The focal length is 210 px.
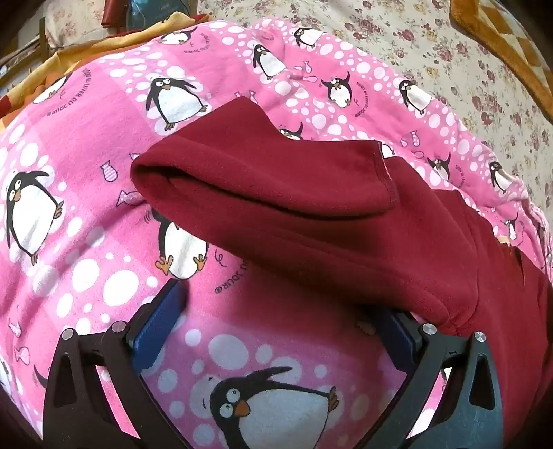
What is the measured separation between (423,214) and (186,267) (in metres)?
0.15

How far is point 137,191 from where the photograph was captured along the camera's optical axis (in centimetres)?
11.1

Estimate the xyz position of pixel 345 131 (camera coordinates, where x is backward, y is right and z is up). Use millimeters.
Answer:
(-235, 89, 118)

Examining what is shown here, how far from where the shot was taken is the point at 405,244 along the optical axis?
10.7cm

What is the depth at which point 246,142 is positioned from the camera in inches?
5.53

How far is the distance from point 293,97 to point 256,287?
0.706 ft

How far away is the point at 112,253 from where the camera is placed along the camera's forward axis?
0.314 feet

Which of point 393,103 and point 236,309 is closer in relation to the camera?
point 236,309

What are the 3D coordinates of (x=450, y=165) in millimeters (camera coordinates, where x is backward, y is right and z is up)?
(-219, 256, 88)

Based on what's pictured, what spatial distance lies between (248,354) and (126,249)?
0.09 meters

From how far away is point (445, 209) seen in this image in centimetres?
12.1

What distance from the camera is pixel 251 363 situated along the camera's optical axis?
0.08m

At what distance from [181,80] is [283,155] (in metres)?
0.12

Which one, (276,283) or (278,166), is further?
(278,166)

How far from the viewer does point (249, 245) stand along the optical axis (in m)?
0.10

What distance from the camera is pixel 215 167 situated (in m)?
0.11

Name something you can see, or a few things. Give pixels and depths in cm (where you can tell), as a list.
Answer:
- penguin blanket (86, 138)
- maroon garment (311, 214): 11.1 cm

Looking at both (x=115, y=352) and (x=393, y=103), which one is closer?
(x=115, y=352)
